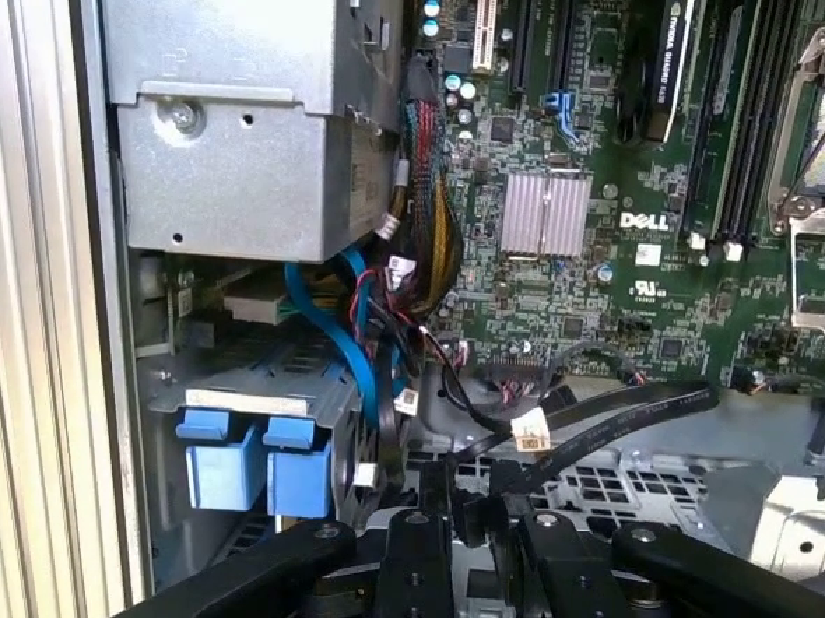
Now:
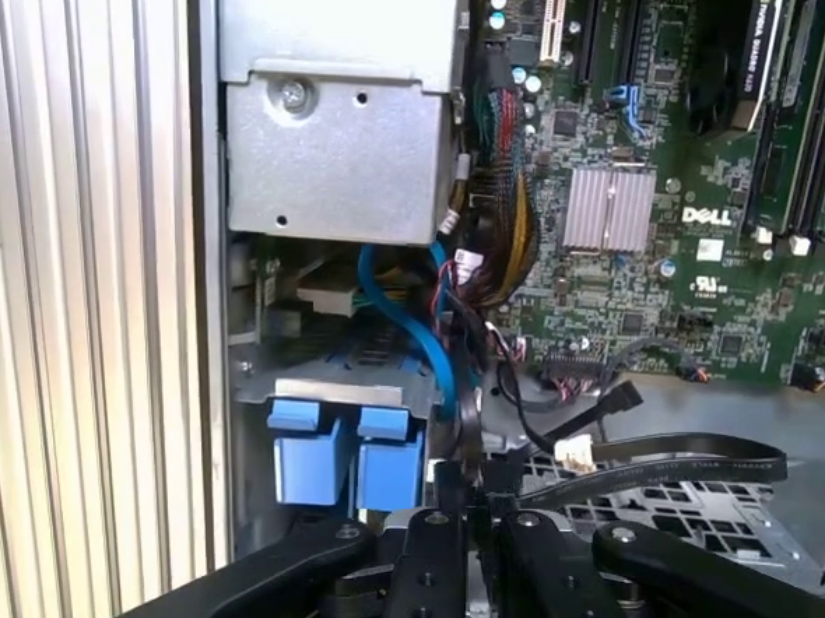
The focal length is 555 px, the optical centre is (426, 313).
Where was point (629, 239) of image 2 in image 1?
[566, 245]
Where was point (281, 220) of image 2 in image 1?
[177, 237]
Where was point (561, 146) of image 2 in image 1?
[498, 152]
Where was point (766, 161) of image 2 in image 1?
[700, 167]
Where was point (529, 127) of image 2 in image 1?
[465, 134]
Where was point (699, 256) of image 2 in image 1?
[638, 261]
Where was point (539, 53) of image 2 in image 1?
[471, 61]
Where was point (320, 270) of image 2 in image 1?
[250, 278]
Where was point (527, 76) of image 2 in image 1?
[462, 83]
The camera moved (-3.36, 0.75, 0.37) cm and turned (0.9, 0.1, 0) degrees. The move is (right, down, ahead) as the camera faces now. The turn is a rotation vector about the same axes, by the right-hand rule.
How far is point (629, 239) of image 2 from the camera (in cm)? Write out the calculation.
Match in image 1: (566, 245)
Lens distortion: small
Corrected for the turn = (566, 245) rotated by (-0.9, -0.1, 0) degrees = (565, 254)
Parallax in x = 565 - 629 = -64 px
Pixels from centre = 565 - 426 = 139 px
Depth = (focal length * move right - pixels from centre * move ahead) / parallax = (555 * (-3.36) - 139 * 0.37) / (-64) = (-1864.8 - 51.43) / (-64) = -1916.23 / (-64) = 29.9 cm
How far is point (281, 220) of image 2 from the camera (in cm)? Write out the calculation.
Match in image 1: (177, 237)
Lens distortion: small
Corrected for the turn = (177, 237) rotated by (-0.9, -0.1, 0) degrees = (176, 246)
Parallax in x = 176 - 281 = -105 px
Pixels from centre = 176 - 426 = -250 px
Depth = (focal length * move right - pixels from centre * move ahead) / parallax = (555 * (-3.36) - (-250) * 0.37) / (-105) = (-1864.8 - (-92.5)) / (-105) = -1772.3 / (-105) = 16.9 cm
